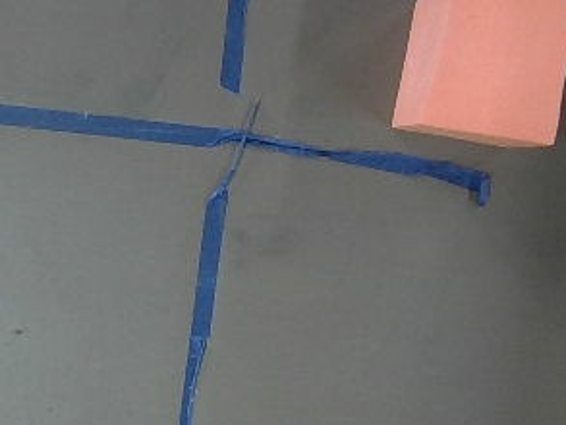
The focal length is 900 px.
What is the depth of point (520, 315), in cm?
45.8
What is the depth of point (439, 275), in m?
0.455
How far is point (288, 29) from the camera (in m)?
0.439
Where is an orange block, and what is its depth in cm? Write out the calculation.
Pixel: (483, 74)
Edge pixels: (407, 51), (563, 77)
Size in pixels = sqrt((563 - 407)^2 + (77 - 51)^2) = 158 px
True size: about 7.3 cm
Depth = focal length * true size / size in pixels = 900 * 7.3 / 158 = 41.6 cm
